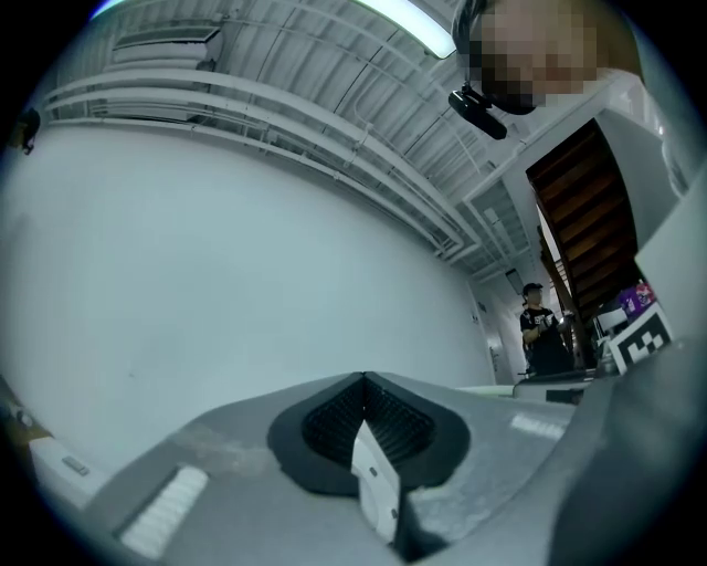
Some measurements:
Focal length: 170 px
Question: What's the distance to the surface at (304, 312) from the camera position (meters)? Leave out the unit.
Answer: 0.683

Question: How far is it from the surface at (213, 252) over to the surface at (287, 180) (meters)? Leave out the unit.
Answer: 0.790

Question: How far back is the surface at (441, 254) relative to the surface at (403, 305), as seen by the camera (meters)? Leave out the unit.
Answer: 0.860

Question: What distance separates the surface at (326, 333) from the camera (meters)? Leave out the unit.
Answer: 0.693

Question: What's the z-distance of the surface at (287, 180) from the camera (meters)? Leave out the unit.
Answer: 1.033

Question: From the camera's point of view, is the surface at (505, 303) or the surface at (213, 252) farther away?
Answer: surface at (505, 303)

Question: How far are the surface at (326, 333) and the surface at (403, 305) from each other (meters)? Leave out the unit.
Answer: 0.596

